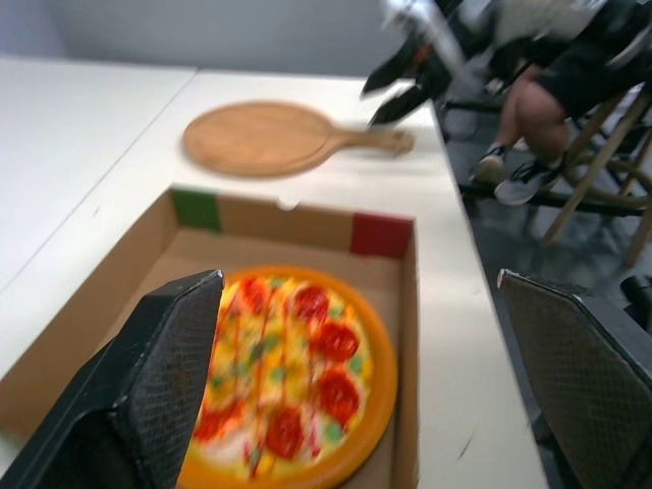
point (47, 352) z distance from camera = 23.7 centimeters
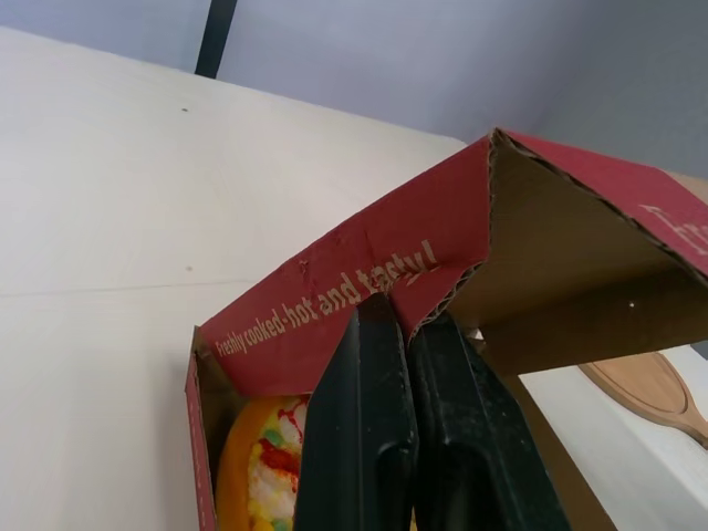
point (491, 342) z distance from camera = 25.9 centimeters
